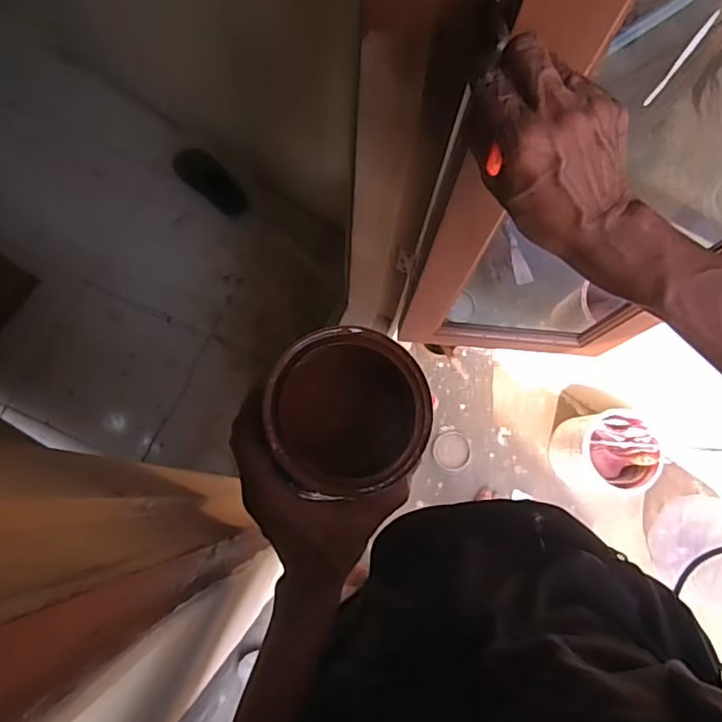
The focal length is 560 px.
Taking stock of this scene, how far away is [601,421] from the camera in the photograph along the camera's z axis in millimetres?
1272

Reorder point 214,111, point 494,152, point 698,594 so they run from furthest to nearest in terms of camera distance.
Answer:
point 214,111, point 698,594, point 494,152

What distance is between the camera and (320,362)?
41.5 cm

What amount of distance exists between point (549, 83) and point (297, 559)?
13.37 inches

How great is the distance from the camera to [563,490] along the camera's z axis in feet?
4.44

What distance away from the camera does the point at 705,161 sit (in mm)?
1124

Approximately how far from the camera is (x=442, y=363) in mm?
1388

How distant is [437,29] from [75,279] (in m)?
1.38

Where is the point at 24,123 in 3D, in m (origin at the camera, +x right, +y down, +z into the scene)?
(-0.991, -0.701, 1.646)

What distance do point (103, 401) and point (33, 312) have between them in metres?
0.31

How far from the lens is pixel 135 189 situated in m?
1.61

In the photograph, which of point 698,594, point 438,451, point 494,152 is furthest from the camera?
point 438,451

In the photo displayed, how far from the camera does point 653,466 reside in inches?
48.10

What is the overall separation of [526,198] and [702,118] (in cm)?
108.4

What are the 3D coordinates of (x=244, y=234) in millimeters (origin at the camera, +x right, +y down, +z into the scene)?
(-330, -358, 1581)

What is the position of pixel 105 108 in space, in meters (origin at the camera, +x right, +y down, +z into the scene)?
(-0.723, -0.713, 1.581)

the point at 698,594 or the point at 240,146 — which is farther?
the point at 240,146

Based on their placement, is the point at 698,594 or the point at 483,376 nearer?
the point at 698,594

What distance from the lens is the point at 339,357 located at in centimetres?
42.0

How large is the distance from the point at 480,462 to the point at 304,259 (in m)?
0.72

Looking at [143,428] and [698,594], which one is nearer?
[698,594]

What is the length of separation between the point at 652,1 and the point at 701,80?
0.21 metres

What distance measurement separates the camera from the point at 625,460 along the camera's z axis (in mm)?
1264
